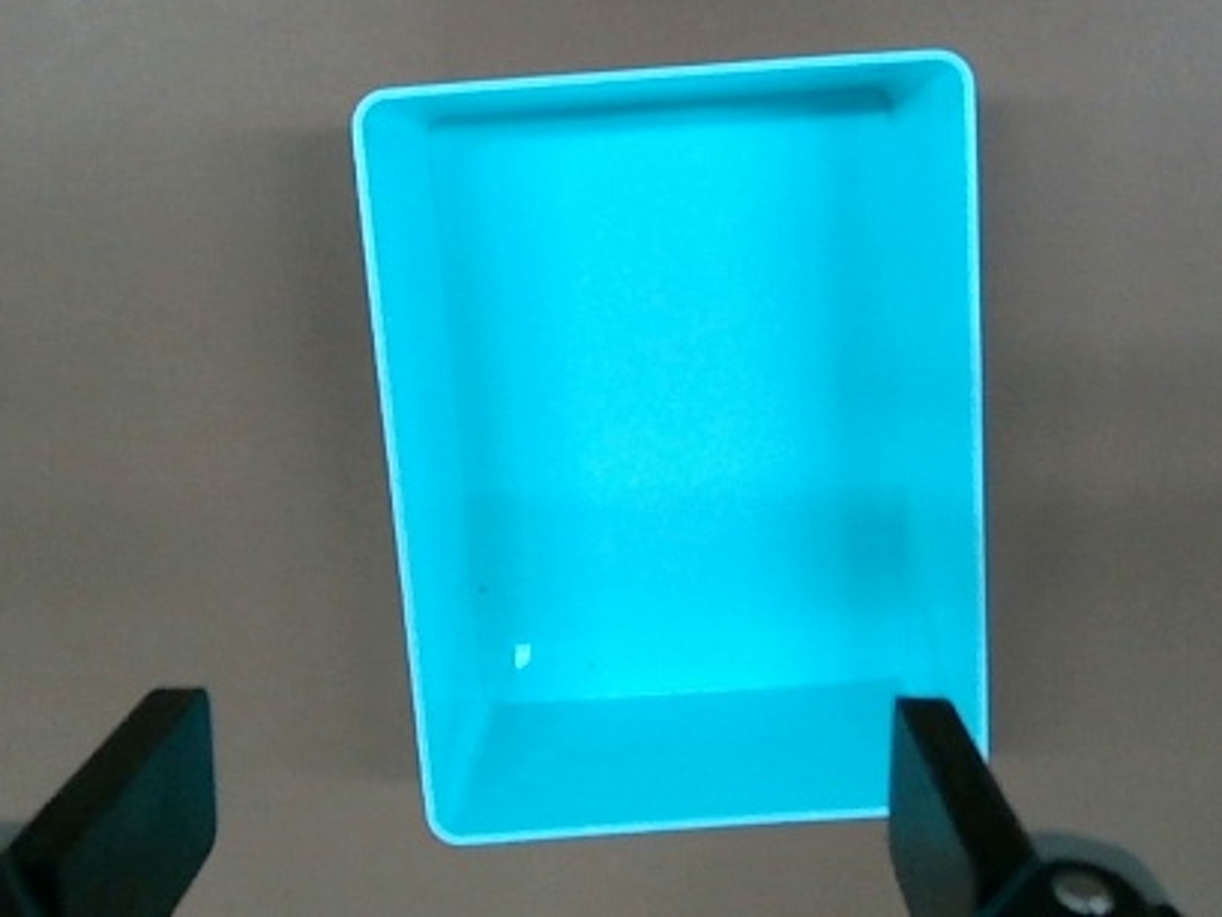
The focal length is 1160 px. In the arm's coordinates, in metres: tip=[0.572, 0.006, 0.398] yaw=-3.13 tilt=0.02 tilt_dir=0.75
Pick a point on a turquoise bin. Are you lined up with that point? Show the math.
Turquoise bin: pixel (675, 295)
Going straight down, the gripper lands at: (618, 317)
Error right in the picture ≈ 0.027 m
Error up in the picture ≈ 0.011 m
Picture right, in the arm's axes = (cos(yaw), sin(yaw)) = (cos(-3.13), sin(-3.13)) = (-1.000, -0.012)
Picture up, in the arm's axes = (-sin(yaw), cos(yaw)) = (0.012, -1.000)
Move = error right × picture right + error up × picture up = 0.027 × (-1.000, -0.012) + 0.011 × (0.012, -1.000) = (-0.027, -0.011) m
Target = tip + move = (0.572, 0.006) + (-0.027, -0.011) = (0.545, -0.005) m
Distance to move = √((-0.027)² + (-0.011)²) = 0.029 m
Lined up (within 0.02 m)? 0.029 ≥ 0.02, so no
